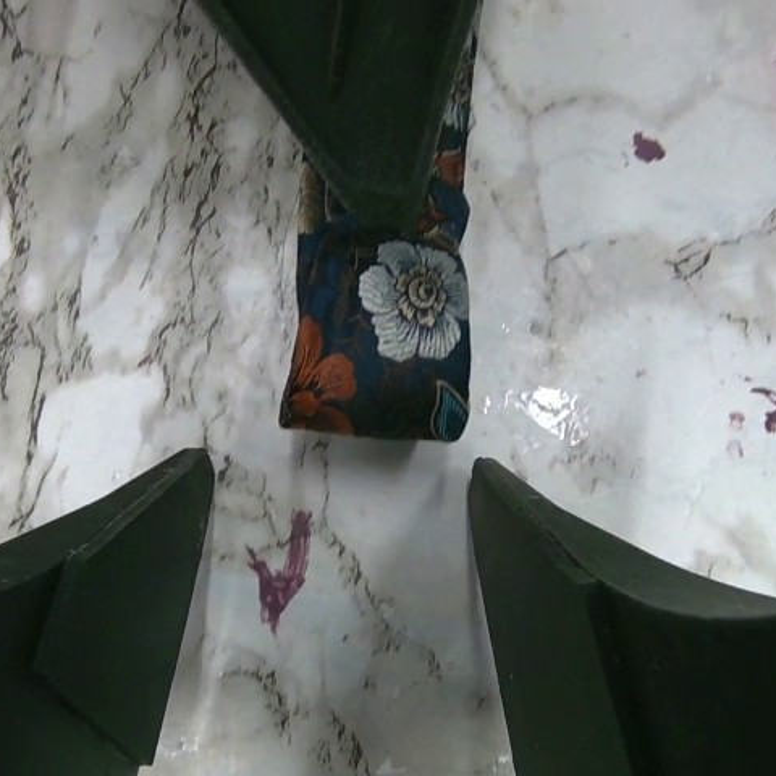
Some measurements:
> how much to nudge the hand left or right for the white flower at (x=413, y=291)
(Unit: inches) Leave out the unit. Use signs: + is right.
0.6
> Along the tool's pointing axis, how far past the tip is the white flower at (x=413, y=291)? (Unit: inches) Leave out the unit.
0.5
